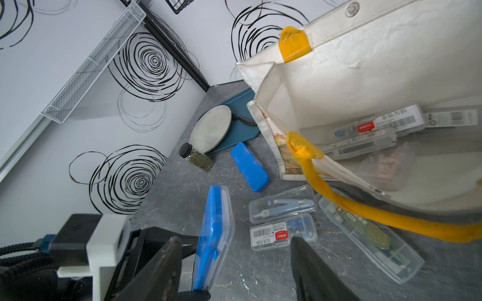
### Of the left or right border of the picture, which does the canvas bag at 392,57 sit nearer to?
right

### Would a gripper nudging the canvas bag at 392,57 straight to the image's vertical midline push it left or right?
left

